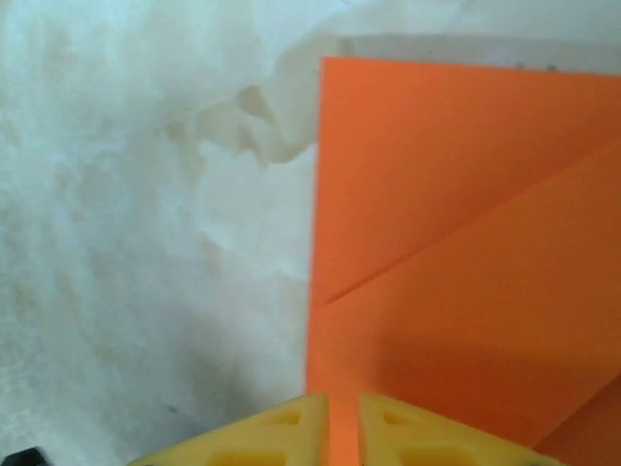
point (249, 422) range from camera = 7.7 cm
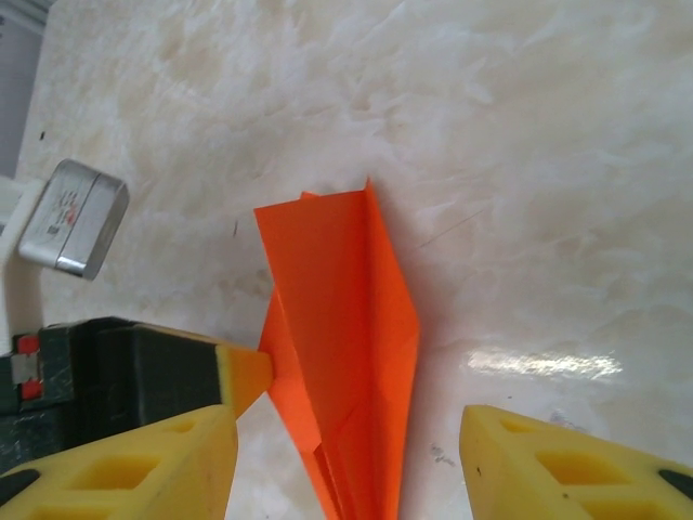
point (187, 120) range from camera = 34.8 cm
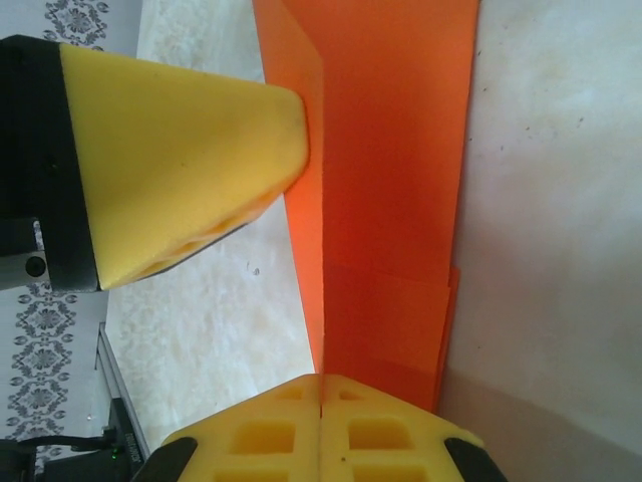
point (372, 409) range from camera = 7.3 cm
